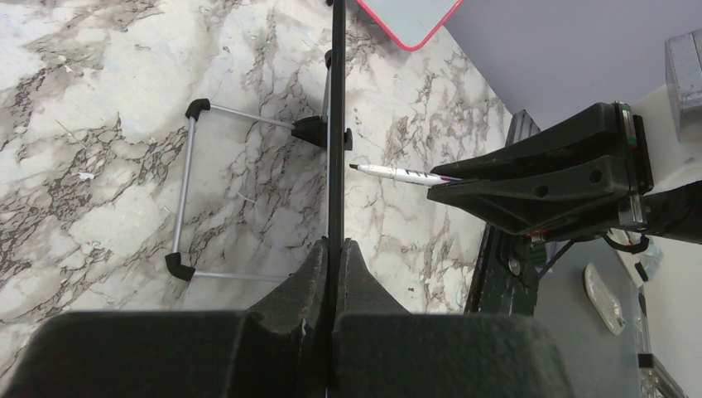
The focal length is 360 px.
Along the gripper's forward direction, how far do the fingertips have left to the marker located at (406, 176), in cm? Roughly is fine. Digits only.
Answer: 11
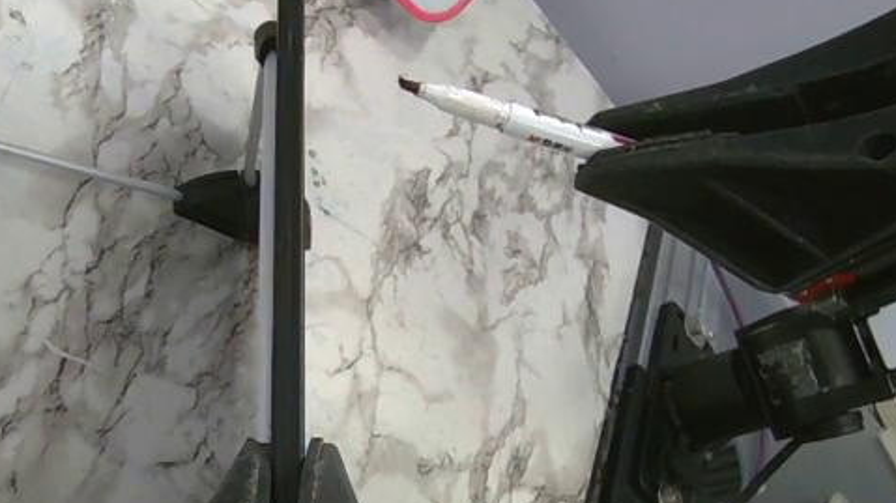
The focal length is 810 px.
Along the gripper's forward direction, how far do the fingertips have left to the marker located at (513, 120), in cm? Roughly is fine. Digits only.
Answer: 13
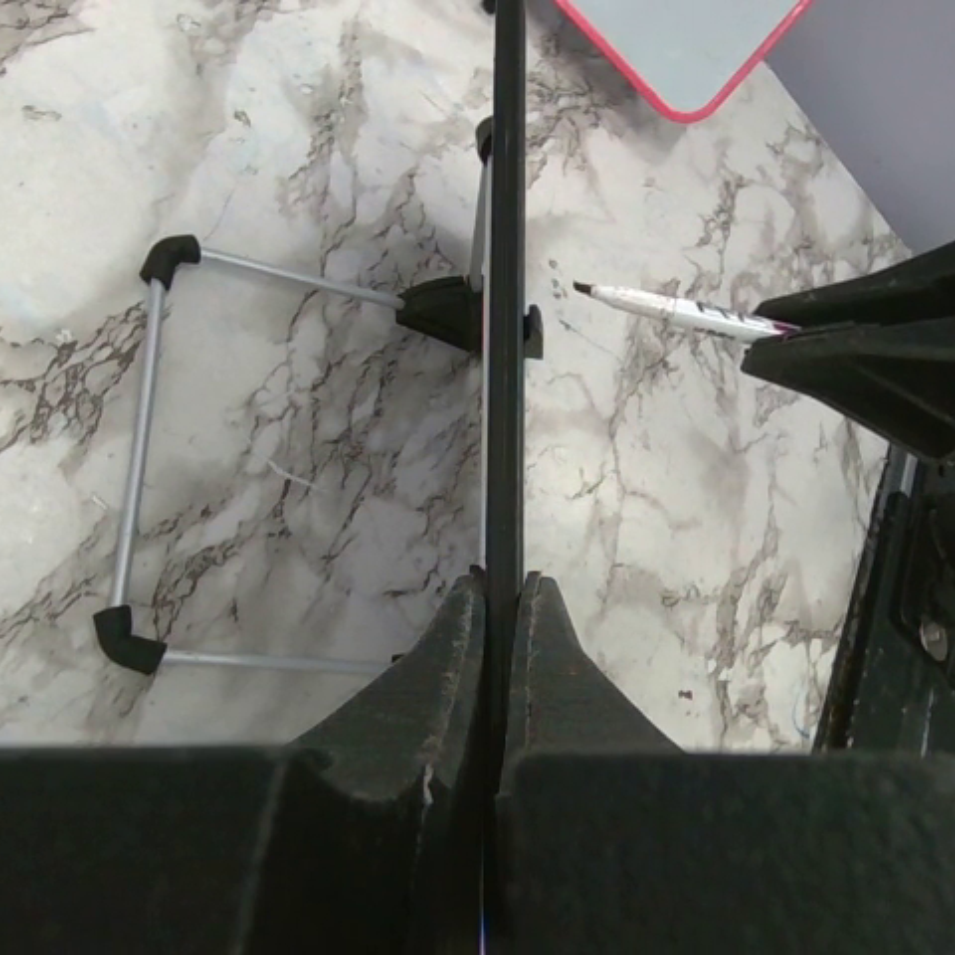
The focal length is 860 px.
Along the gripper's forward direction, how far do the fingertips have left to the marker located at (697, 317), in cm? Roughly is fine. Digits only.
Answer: 15
